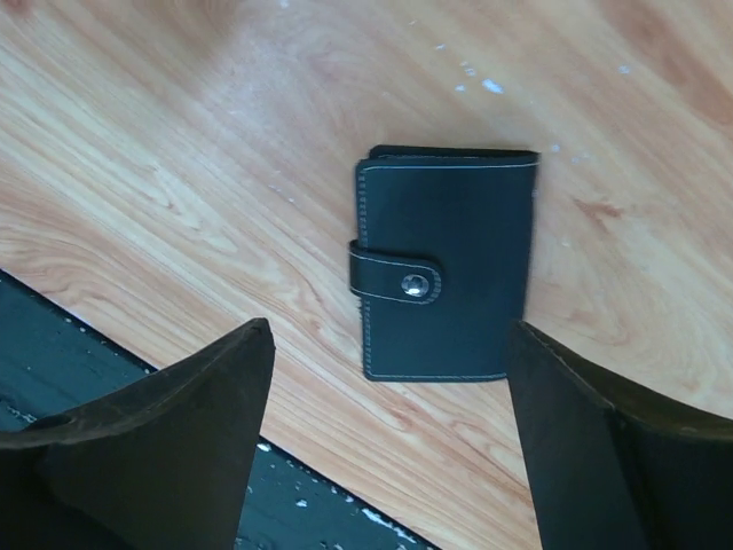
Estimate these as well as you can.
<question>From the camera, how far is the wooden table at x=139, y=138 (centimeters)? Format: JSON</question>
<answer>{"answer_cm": 21.8}</answer>
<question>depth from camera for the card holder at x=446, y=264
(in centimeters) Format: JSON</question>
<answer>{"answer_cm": 21.1}</answer>
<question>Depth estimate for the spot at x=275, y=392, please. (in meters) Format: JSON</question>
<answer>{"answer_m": 0.262}</answer>
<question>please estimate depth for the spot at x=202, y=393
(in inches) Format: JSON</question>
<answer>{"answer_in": 3.8}</answer>
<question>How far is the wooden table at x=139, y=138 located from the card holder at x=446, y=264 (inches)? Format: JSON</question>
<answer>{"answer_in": 5.7}</answer>
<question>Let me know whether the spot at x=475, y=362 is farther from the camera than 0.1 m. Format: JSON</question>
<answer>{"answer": true}</answer>
